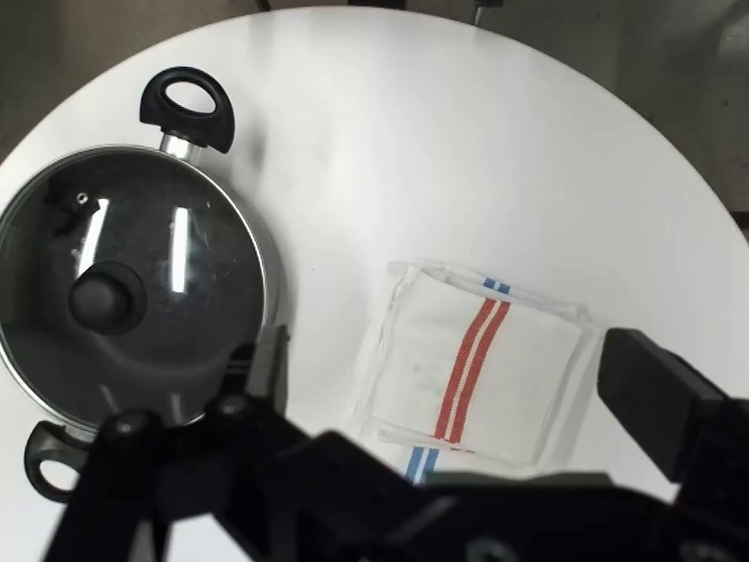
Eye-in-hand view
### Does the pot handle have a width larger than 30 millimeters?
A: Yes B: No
A

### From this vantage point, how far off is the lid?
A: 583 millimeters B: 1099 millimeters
A

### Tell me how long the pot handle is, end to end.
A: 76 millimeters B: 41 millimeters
A

